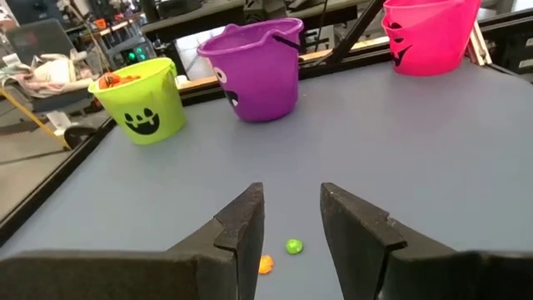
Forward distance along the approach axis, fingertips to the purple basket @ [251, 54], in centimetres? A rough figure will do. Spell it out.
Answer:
twenty-nine centimetres
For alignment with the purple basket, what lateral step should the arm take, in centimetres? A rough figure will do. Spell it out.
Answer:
three centimetres left
